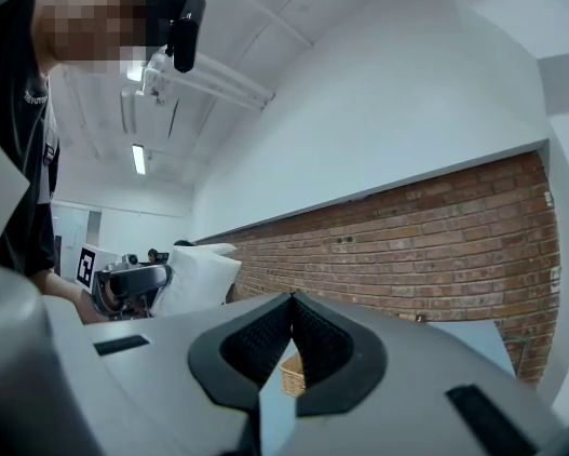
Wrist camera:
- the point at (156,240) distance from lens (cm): 380.7
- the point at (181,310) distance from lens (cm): 16.8
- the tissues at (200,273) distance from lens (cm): 17.2
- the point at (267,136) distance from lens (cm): 150.3
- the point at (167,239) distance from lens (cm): 400.6
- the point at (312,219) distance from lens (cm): 115.8
